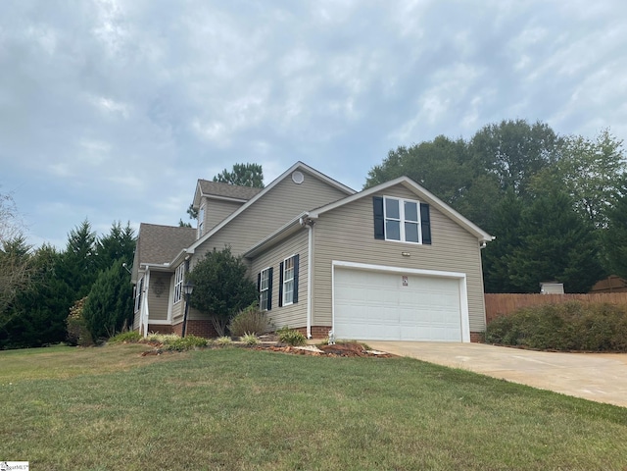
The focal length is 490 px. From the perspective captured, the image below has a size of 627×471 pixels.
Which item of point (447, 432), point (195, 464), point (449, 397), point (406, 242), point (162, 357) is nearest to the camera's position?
point (195, 464)

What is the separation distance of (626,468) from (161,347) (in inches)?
389

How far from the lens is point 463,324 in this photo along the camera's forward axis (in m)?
15.5

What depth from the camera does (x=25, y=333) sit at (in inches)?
912

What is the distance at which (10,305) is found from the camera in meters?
23.0

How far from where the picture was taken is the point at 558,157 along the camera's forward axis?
138 feet

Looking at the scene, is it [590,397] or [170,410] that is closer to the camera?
[170,410]

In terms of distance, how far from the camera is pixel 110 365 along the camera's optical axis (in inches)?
381

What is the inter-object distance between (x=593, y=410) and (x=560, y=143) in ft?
138

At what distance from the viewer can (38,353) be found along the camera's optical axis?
1733 cm

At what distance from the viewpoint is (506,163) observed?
43844 millimetres

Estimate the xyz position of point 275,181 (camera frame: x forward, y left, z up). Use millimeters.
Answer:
(19484, 1509, 2176)

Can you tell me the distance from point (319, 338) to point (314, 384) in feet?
20.9

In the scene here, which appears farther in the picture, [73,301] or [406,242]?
[73,301]

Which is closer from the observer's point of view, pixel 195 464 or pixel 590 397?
pixel 195 464

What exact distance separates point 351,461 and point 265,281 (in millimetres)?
13533

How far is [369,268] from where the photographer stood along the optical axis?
14.6 meters

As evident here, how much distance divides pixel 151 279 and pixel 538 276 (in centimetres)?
1907

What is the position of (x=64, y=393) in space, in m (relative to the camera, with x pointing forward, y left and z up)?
(6.25, 3.20, -2.03)

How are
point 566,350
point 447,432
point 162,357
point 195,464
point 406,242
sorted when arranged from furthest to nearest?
point 406,242 → point 566,350 → point 162,357 → point 447,432 → point 195,464

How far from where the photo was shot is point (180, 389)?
256 inches

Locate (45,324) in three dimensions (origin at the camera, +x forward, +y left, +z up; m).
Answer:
(23.55, 12.96, -4.29)

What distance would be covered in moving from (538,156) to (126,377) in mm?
42839
